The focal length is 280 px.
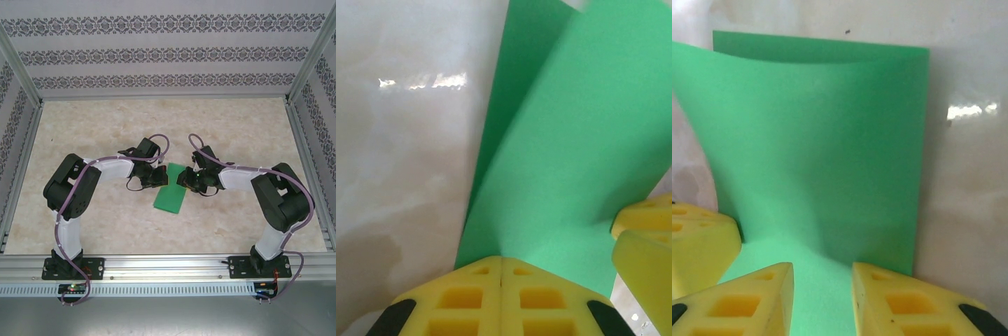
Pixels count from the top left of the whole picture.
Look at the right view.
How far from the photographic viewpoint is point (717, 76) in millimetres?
105

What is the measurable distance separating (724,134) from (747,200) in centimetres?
2.9

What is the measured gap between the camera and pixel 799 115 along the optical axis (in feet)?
0.284

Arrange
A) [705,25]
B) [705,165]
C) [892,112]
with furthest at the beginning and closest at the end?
[705,165]
[705,25]
[892,112]

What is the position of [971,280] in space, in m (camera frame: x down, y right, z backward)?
(0.029, 0.034, -0.074)

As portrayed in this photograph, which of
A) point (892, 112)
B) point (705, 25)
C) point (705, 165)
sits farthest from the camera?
point (705, 165)

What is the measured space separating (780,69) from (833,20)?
0.073 feet

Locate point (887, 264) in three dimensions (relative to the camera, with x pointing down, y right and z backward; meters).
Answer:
(0.030, 0.014, -0.085)

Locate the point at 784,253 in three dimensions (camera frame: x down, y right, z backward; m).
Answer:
(0.035, -0.023, -0.111)

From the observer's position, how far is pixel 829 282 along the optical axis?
0.101 metres

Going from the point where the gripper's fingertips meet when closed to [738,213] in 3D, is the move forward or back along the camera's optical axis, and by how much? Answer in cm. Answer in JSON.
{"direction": "forward", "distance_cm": 2.7}

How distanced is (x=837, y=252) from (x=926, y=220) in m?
0.034

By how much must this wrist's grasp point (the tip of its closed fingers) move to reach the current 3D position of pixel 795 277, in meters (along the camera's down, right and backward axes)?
(0.009, -0.013, -0.018)

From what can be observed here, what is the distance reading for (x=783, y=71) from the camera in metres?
0.086

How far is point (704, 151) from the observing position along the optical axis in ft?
0.404

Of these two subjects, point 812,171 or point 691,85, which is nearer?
point 812,171

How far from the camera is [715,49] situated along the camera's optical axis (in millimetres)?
103

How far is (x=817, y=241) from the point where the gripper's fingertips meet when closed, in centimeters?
1.2

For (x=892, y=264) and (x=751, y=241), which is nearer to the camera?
(x=892, y=264)

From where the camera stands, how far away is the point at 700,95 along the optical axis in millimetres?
114

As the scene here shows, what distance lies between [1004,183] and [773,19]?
81 mm

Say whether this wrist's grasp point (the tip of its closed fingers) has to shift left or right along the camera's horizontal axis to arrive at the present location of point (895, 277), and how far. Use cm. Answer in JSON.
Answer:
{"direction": "right", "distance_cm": 2.1}

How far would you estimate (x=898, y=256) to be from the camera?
0.271 ft

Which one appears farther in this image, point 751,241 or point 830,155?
point 751,241

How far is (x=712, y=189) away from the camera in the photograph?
0.129m

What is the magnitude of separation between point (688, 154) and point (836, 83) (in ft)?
0.314
